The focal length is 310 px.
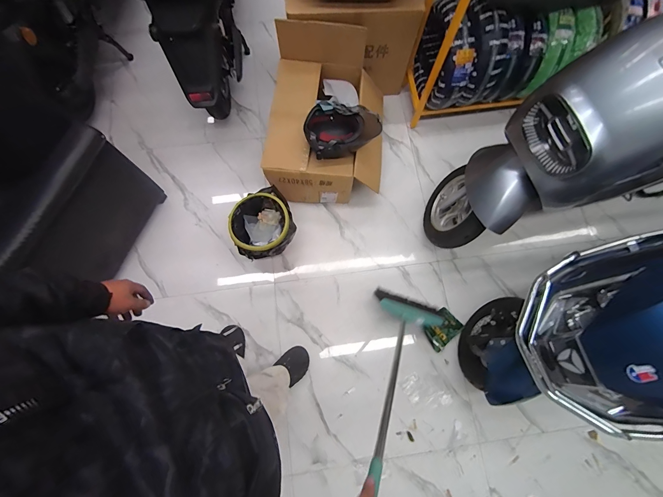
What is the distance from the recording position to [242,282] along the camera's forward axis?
1.43m

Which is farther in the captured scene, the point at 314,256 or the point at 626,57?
the point at 314,256

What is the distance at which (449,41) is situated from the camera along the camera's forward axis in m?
1.18

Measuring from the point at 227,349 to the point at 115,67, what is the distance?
1.94 metres

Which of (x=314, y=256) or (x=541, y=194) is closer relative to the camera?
(x=541, y=194)

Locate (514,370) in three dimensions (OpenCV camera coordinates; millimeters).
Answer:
(598, 398, 1013)

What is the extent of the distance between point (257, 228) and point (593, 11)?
160.6cm

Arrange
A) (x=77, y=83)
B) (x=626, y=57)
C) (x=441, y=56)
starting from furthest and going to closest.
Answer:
(x=77, y=83) > (x=441, y=56) > (x=626, y=57)

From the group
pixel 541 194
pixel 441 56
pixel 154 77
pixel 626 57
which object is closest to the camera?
pixel 626 57

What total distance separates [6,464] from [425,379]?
1.37 meters

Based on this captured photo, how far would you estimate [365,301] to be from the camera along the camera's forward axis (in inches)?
54.09

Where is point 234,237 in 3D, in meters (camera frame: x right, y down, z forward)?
(-0.394, -0.045, 1.263)

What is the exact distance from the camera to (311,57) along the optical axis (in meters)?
1.38

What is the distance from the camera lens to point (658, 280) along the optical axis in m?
0.69

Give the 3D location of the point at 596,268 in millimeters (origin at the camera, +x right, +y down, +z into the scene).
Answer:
(735, 56, 859)

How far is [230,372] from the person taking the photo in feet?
1.56

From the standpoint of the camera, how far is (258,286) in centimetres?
143.8

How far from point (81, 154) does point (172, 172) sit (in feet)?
1.76

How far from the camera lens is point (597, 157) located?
2.896 feet

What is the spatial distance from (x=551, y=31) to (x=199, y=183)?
5.482ft

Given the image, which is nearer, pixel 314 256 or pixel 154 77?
pixel 314 256

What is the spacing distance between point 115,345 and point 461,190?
122.3 centimetres

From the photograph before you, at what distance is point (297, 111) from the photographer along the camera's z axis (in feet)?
4.45
